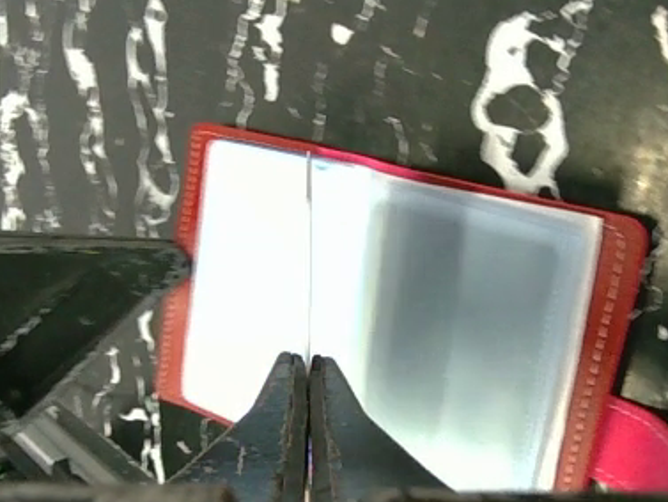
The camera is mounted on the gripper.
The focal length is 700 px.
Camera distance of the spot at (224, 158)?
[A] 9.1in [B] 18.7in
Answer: [A] 9.1in
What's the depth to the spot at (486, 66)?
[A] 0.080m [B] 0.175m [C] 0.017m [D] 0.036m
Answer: [B] 0.175m
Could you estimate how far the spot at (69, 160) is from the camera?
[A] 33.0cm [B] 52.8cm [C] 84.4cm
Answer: [A] 33.0cm
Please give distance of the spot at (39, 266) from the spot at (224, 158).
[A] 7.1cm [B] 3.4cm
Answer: [A] 7.1cm
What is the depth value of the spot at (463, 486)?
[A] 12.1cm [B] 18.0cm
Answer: [B] 18.0cm
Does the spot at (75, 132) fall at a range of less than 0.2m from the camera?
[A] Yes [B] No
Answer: [B] No
